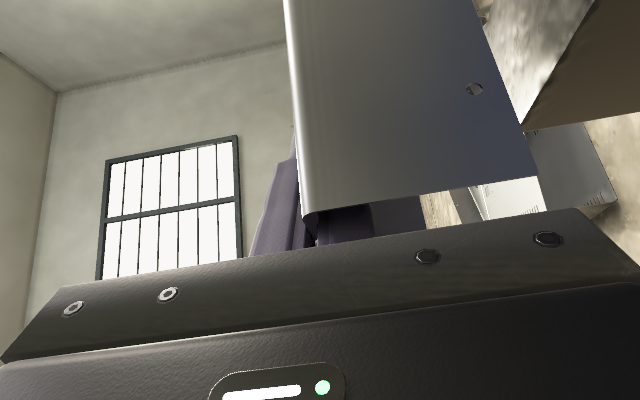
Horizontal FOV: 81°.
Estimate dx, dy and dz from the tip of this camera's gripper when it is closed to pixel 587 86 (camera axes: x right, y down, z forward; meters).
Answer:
(0.154, -0.040, 0.035)

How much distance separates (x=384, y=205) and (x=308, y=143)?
0.200m

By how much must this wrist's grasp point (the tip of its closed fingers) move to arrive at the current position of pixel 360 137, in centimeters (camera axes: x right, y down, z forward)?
(0.9, 0.9, -8.5)

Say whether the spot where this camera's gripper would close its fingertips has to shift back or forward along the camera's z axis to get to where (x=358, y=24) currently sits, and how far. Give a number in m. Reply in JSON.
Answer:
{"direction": "back", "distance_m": 0.069}

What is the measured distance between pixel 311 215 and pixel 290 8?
0.227ft

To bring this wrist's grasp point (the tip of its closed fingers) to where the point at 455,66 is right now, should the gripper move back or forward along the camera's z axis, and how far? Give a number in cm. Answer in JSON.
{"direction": "back", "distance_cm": 8.1}

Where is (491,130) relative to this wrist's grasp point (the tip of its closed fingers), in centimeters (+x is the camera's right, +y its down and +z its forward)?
(4.0, 0.9, -9.1)

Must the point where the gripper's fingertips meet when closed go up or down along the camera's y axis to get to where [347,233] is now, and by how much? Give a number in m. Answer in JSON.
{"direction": "down", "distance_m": 0.034}

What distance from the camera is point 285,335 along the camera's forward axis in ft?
0.193

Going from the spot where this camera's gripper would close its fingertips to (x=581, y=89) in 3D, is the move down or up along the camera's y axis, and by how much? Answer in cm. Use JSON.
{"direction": "up", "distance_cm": 3.9}

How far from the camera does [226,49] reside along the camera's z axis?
115.99 inches

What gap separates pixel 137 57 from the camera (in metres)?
2.918

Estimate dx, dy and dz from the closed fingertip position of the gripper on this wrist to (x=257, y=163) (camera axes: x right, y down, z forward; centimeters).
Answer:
(-44.0, -23.0, 246.0)

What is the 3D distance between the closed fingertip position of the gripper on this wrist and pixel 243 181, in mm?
2493

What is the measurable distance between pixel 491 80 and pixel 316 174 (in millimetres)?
52

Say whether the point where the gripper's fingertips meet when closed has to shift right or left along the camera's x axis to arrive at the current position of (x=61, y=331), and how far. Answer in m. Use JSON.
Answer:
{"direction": "left", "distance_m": 0.051}

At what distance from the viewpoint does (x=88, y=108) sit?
3.077 metres

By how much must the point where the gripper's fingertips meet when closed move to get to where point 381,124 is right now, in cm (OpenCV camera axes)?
(1.4, 0.6, -8.4)

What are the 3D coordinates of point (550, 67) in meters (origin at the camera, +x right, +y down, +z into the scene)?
(0.125, -0.072, 0.205)

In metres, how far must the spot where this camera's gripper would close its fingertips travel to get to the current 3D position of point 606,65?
0.160
